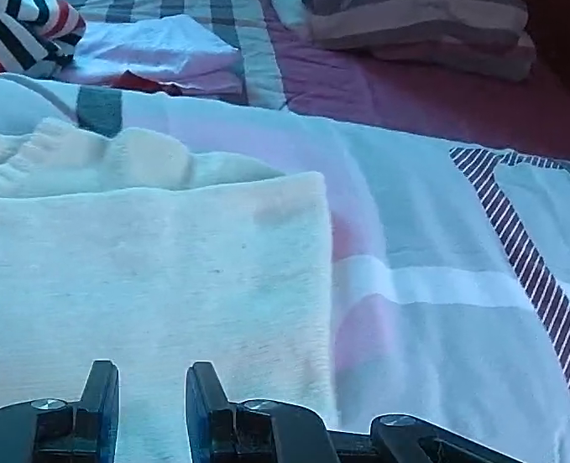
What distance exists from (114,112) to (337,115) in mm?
691

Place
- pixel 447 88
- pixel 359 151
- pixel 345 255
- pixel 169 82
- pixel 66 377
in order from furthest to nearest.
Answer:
pixel 447 88 → pixel 169 82 → pixel 359 151 → pixel 345 255 → pixel 66 377

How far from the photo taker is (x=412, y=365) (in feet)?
0.77

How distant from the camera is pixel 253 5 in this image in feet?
4.25

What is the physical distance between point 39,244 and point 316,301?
0.11 metres

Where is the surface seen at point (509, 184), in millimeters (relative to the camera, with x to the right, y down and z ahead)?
(141, -28, 371)

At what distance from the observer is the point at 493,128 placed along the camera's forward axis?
1.08m

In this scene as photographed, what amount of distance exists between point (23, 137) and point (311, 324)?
0.16 meters

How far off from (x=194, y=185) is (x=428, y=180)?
5.55 inches

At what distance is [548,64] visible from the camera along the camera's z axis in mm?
1386

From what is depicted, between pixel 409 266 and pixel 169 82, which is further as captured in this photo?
pixel 169 82

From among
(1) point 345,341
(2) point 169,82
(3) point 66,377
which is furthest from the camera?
(2) point 169,82

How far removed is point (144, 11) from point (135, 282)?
1059 mm

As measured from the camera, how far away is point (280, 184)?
29.1 cm

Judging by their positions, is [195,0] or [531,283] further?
[195,0]

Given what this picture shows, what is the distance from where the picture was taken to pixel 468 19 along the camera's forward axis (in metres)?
1.15

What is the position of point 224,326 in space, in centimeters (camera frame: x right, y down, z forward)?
(-2.1, 3.4, 22.1)

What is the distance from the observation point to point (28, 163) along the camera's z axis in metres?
0.26

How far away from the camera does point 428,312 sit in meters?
0.26

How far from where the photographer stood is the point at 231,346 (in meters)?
0.21

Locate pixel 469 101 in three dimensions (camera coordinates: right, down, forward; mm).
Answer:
(360, -242, 1145)

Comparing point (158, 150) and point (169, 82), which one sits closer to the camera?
point (158, 150)

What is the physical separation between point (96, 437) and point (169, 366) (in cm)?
11.3
